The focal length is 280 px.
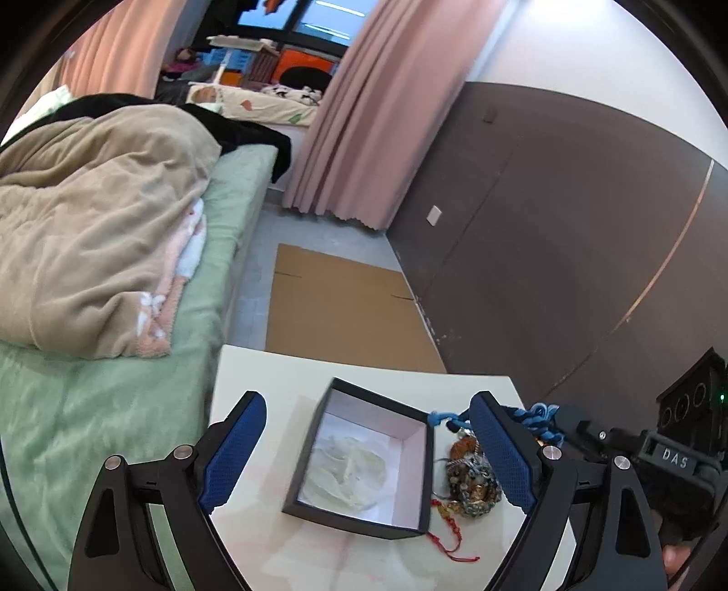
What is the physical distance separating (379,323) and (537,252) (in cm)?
66.3

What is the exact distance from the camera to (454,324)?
3.562ft

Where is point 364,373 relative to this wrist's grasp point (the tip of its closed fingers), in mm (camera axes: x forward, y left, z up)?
(198, 2, -33)

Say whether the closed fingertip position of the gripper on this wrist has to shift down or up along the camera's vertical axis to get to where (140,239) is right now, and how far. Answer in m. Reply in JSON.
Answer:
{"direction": "up", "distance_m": 0.134}

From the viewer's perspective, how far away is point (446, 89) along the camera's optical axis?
108.9cm

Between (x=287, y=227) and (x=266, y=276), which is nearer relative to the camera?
(x=266, y=276)

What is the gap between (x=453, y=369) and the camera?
1.043 m

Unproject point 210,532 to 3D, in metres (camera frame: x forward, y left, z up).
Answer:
(0.042, 0.035, -0.049)

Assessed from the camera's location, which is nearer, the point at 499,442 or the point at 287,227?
the point at 499,442

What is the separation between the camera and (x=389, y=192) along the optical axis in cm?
151.7

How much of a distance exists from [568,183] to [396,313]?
87.7cm

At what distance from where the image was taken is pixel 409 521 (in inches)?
7.15

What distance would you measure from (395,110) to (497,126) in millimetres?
556

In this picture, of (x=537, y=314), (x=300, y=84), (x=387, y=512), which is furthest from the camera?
(x=300, y=84)

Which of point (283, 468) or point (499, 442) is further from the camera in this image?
point (283, 468)

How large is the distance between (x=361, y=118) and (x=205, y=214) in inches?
45.60

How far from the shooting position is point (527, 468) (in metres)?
0.063

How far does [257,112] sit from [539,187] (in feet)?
4.593

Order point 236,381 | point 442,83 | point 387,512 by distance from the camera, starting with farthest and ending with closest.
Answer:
point 442,83 → point 236,381 → point 387,512

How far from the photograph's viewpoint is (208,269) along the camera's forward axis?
14.05 inches

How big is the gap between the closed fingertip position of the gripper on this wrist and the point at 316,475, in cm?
13.4

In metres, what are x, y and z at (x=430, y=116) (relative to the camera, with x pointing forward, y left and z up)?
(1.201, -0.348, 1.079)

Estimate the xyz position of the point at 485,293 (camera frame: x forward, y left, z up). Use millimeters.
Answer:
(951, -434, 80)

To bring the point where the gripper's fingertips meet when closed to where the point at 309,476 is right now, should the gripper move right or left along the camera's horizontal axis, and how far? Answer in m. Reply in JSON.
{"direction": "left", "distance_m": 0.048}

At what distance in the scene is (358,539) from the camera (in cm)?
18.3

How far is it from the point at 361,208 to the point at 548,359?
52.45 inches

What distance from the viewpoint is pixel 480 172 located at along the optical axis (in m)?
1.040
